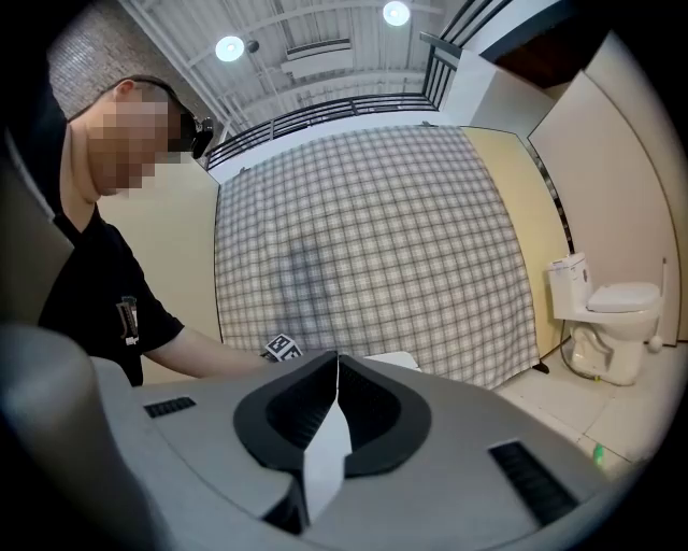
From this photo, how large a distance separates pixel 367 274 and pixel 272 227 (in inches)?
23.70

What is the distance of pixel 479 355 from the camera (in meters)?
0.636

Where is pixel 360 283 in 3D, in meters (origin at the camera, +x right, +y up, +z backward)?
(0.092, -0.043, -0.757)

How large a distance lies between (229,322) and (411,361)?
1.015m

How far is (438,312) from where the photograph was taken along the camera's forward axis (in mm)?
697

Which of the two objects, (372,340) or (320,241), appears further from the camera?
(320,241)

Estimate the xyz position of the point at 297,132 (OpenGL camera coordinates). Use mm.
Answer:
(-641, 2070, -1882)

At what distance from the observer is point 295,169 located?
912 mm

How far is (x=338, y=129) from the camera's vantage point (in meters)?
1.785

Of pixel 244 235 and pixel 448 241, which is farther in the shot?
pixel 244 235

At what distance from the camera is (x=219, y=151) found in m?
2.308

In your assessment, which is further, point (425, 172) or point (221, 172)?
point (221, 172)

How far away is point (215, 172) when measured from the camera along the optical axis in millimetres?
2075

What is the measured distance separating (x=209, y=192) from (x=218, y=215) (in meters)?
0.214

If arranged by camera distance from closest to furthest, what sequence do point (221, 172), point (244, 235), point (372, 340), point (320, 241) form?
point (372, 340) < point (320, 241) < point (244, 235) < point (221, 172)

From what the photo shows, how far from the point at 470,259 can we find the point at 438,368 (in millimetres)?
571

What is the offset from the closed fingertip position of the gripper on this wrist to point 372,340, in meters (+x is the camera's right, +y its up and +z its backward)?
(0.153, -0.255, -0.610)

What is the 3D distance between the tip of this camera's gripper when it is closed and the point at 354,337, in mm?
672

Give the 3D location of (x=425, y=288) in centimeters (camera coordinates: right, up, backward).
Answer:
(39.9, -6.9, -71.8)

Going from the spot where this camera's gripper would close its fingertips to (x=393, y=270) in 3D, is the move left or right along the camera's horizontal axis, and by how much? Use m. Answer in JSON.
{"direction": "right", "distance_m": 0.257}

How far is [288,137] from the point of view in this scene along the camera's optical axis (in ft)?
6.212

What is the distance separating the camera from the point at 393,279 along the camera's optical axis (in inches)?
29.18

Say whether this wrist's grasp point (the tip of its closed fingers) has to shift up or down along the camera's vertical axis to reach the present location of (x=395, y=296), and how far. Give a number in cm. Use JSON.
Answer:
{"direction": "down", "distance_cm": 5.0}

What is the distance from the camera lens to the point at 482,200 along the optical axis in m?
0.729

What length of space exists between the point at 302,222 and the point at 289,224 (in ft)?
0.259

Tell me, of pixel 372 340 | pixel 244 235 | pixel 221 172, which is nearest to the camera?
pixel 372 340

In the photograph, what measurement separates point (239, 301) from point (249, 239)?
387 mm
